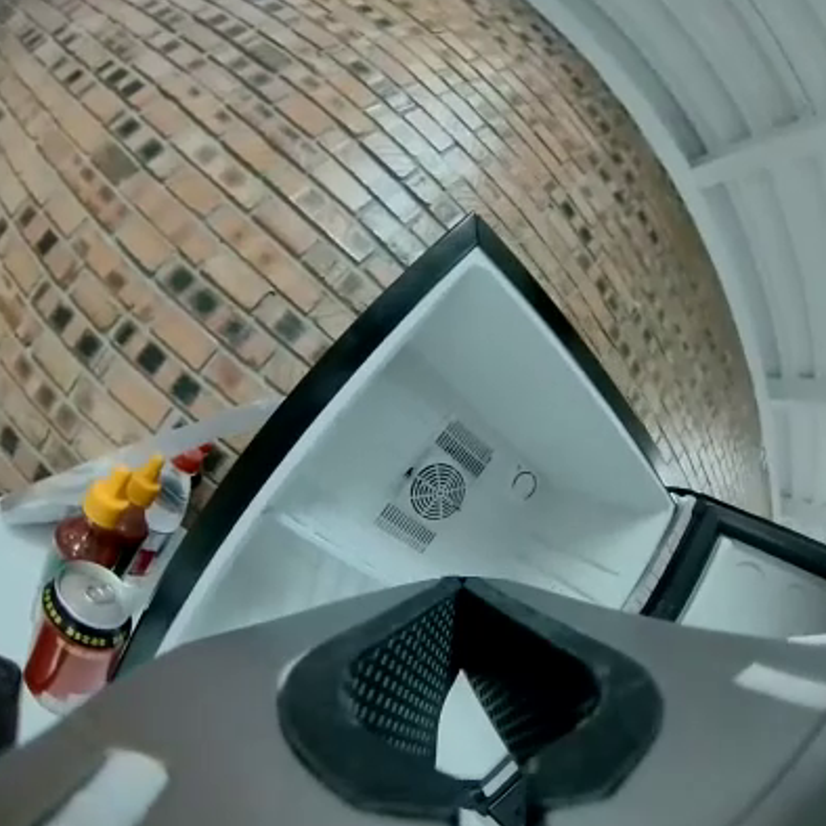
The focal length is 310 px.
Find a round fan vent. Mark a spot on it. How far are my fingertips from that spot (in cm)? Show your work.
Where the fingertips would meet: pixel (475, 574), depth ≈ 11.0 cm
Round fan vent: pixel (439, 485), depth ≈ 43.2 cm
Forward = object depth − fingertip depth = 43.2 − 11.0 = 32.2 cm
Right of the fingertips ≈ -2.9 cm
Down from the fingertips ≈ 2.4 cm
Straight-line distance = √(forward² + right² + down²) = √(32.2² + (-2.9)² + 2.4²) = 32.4 cm
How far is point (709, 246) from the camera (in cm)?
101.8
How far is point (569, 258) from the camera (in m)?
0.684
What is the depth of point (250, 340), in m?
0.437
